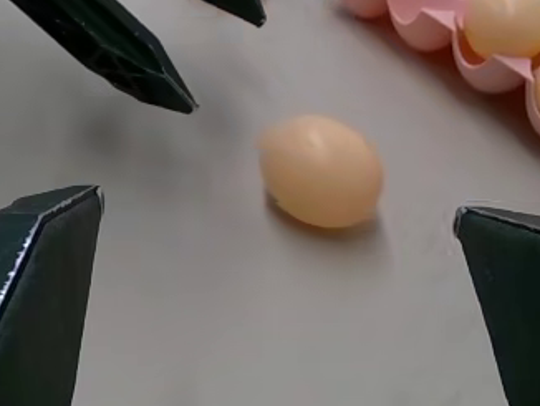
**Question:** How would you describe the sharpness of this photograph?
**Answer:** The photograph is somewhat soft and slightly blurred, with little fine detail visible.

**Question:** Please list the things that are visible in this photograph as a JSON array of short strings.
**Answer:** ["loose egg", "pink egg carton", "eggs in the carton", "dark gripper fingers", "grey surface"]

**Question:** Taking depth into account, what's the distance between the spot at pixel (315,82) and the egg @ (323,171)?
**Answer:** 3.9 inches.

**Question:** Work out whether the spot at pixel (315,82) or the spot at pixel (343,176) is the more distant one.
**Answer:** The spot at pixel (315,82).

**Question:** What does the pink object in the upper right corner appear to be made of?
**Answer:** It appears to be made of moulded plastic.

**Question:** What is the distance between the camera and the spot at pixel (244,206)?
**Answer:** 10.2 inches.

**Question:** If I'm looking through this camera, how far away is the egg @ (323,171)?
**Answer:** 9.4 inches.

